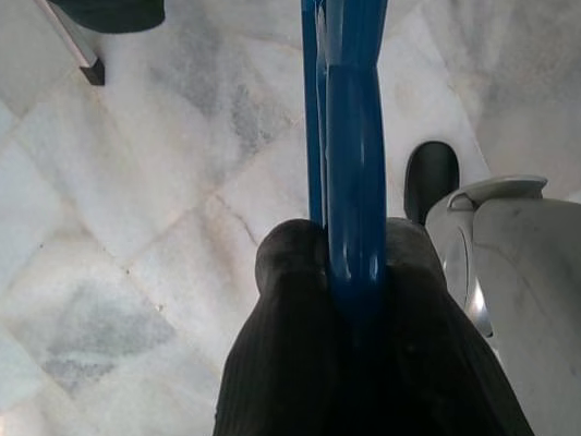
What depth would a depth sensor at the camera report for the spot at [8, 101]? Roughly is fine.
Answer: 690 mm.
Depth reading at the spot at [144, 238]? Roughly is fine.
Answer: 693 mm.
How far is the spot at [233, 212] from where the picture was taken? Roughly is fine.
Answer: 652 mm.
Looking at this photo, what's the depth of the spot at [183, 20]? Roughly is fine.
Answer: 608 mm.
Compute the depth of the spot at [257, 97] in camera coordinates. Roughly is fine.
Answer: 607 mm.
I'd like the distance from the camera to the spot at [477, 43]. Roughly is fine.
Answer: 544 mm.
